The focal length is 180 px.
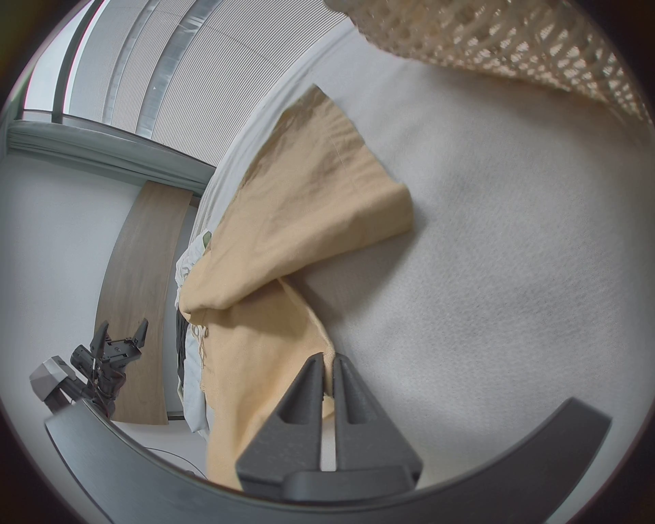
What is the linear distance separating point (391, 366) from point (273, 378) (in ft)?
0.28

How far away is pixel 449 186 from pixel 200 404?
562 mm

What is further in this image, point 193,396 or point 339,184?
point 193,396

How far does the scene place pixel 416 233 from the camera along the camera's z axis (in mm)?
78

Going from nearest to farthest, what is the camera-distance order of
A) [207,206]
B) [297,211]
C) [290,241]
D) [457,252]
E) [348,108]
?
1. [457,252]
2. [290,241]
3. [297,211]
4. [348,108]
5. [207,206]

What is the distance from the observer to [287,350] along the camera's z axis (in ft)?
0.36

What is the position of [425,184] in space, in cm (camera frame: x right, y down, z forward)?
(4.9, -3.9, 7.6)

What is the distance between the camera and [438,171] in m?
0.07

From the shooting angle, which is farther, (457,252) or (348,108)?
(348,108)

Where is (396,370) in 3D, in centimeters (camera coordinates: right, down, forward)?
(3.4, 5.2, 7.4)

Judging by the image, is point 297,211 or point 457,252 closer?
point 457,252

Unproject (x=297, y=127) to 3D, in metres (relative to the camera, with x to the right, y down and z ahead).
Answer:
(-0.033, -0.154, 0.169)

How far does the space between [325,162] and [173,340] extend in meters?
1.09

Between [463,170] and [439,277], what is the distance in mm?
51

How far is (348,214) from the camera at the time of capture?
76 mm

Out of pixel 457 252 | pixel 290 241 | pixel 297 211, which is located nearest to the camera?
pixel 457 252

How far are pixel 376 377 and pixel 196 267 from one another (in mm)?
380

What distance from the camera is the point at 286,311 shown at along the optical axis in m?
0.12

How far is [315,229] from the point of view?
0.08 m

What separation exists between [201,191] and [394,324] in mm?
1556

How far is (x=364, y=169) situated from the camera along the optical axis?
0.10 meters

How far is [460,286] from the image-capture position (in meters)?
0.06

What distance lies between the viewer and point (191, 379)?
1.124 ft
